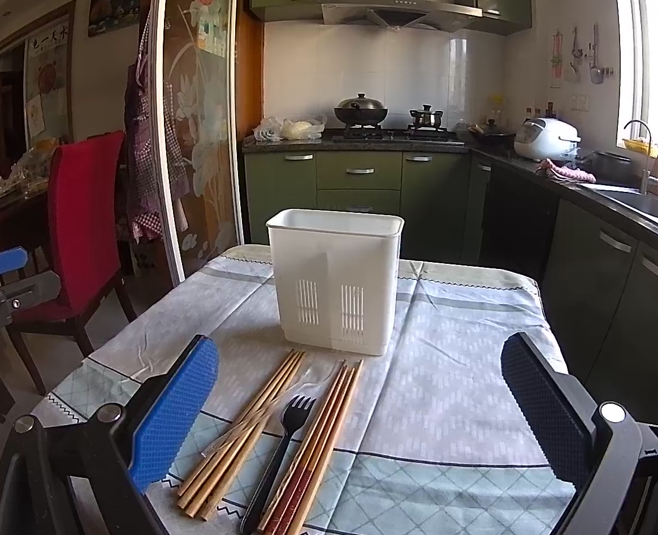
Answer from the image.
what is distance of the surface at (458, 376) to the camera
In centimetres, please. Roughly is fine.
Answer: 37
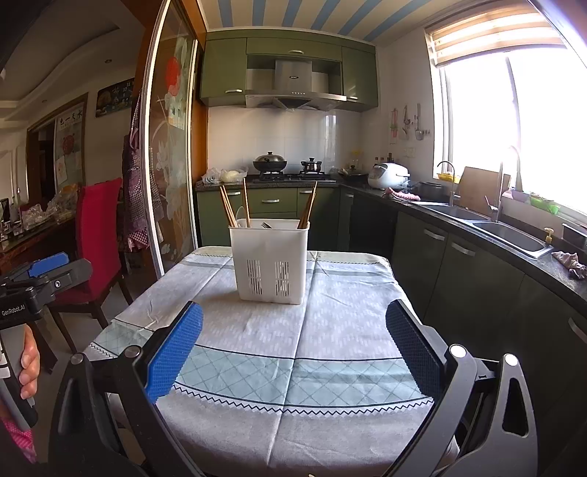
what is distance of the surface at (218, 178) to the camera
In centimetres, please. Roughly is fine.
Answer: 198
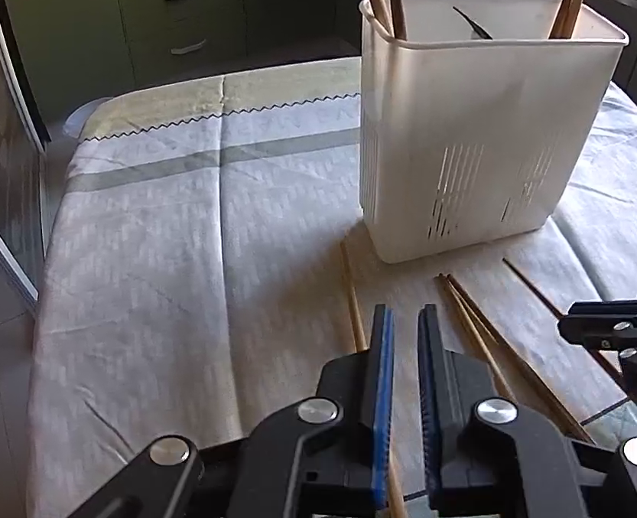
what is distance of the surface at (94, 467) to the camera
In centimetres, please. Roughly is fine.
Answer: 23
